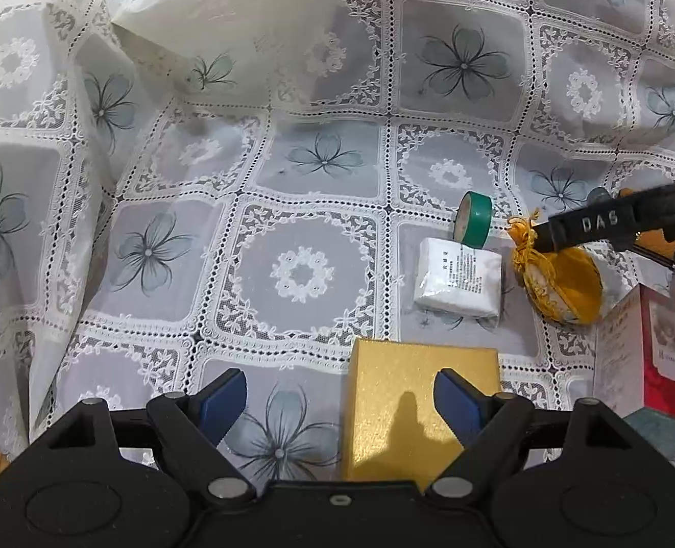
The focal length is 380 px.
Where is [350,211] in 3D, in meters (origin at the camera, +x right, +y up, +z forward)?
(0.011, 0.052, 0.314)

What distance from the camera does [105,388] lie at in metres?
0.208

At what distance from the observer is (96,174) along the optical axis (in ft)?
0.821

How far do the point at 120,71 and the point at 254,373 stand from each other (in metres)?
0.287

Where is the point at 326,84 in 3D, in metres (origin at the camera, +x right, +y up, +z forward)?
(-0.011, 0.178, 0.325)

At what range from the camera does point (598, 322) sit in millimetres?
256

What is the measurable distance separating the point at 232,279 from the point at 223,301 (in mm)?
19

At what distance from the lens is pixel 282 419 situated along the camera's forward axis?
211mm

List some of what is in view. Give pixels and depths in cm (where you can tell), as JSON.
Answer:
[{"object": "gold box", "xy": [415, 402], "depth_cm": 18.8}, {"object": "lace cloth", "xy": [287, 157]}]

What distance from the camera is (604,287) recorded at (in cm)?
27.9

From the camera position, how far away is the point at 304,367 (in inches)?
9.20

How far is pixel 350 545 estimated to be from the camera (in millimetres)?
46

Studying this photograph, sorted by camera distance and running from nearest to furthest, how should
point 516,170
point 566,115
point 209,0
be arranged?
point 209,0
point 566,115
point 516,170

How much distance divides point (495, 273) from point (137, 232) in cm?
28.2

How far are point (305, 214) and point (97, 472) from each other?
0.887 ft

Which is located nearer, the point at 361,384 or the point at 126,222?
the point at 361,384

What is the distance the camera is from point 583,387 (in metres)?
0.225

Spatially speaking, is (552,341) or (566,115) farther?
(566,115)
